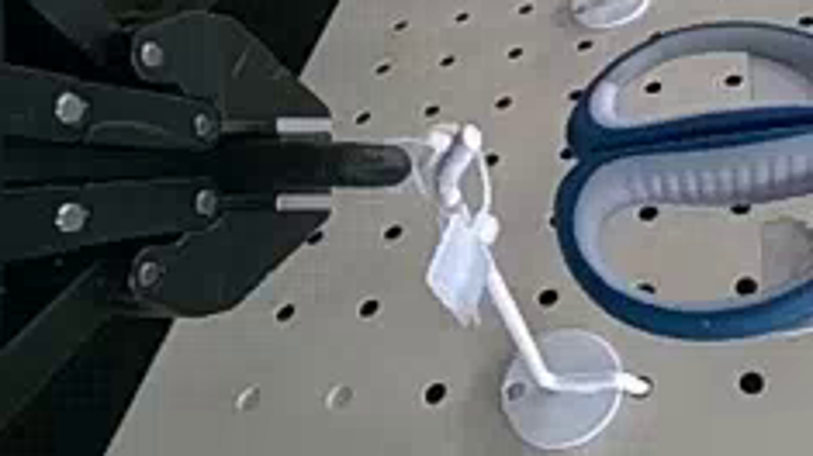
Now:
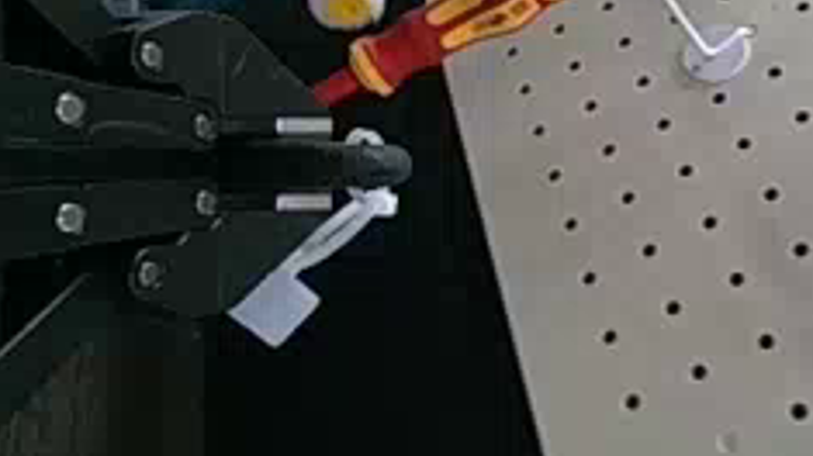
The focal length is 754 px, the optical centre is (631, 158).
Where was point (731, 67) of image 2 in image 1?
[614, 18]
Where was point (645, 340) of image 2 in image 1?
[345, 254]
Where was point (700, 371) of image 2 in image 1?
[371, 308]
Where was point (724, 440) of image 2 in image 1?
[341, 392]
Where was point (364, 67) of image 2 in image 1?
out of view
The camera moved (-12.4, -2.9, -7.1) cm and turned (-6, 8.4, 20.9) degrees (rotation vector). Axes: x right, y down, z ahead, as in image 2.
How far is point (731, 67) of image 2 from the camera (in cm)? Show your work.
In image 1: (614, 18)
Lens distortion: small
With the camera's turn undone = (614, 18) rotated by (6, -8.4, -20.9) degrees = (437, -31)
Shift in x = 437 − 731 = -294 px
Pixels from centre = 437 − 631 = -194 px
Depth = (focal length × move right − pixels from centre × move ahead) ÷ shift = (754 × (-12.4) − (-194) × (-7.1)) ÷ (-294) = (-9349.6 − 1377.4) ÷ (-294) = -10727 ÷ (-294) = 36.5 cm
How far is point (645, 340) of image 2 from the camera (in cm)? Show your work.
In image 1: (345, 254)
Lens distortion: small
With the camera's turn undone = (345, 254) rotated by (6, -8.4, -20.9) degrees = (261, 301)
Shift in x = 261 − 645 = -384 px
Pixels from centre = 261 − 631 = -370 px
Depth = (focal length × move right − pixels from centre × move ahead) ÷ shift = (754 × (-12.4) − (-370) × (-7.1)) ÷ (-384) = (-9349.6 − 2627) ÷ (-384) = -11976.6 ÷ (-384) = 31.2 cm
